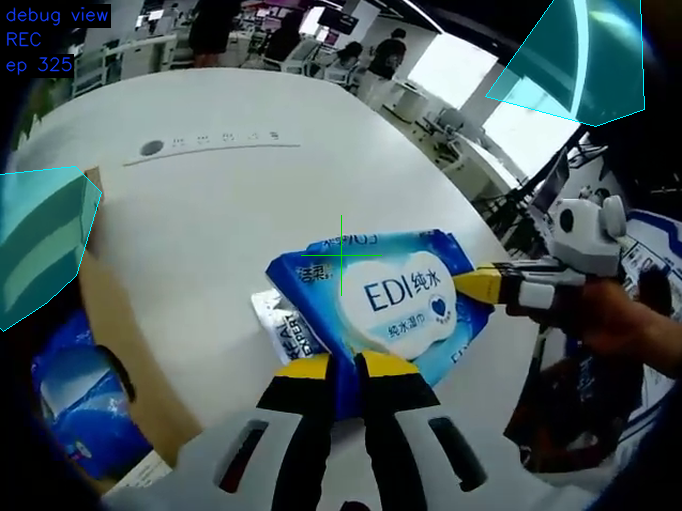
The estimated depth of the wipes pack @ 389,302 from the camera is 130 mm.
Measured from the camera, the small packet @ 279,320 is 184 mm away.
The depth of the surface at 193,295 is 162 mm.
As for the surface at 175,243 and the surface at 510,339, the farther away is the surface at 510,339.
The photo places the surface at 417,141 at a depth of 3206 mm.
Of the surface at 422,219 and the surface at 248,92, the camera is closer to the surface at 422,219.
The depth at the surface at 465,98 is 3336 mm.
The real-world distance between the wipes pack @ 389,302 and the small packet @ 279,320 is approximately 101 mm.
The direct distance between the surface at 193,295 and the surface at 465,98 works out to 5313 mm.
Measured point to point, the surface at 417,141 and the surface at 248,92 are 3455 mm apart.
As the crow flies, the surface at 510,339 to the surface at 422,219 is 276 mm.
